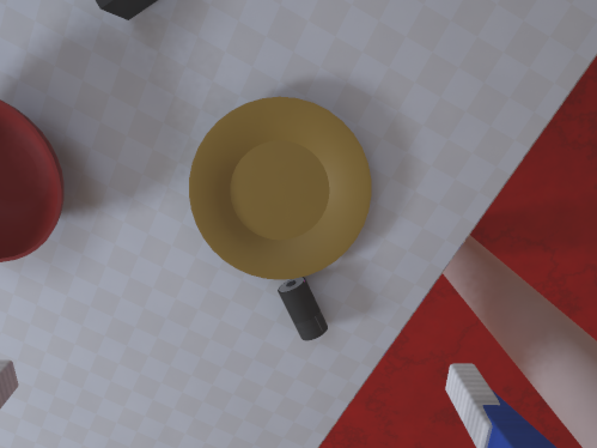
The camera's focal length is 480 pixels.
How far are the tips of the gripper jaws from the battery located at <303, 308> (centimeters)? roughly 28.9cm
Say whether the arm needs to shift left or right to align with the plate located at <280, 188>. Right for the plate located at <280, 188>.
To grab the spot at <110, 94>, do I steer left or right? Left.
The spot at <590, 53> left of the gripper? nope
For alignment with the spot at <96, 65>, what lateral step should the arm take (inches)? 4.9in left, roughly.
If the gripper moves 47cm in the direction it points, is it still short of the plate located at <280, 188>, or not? nope
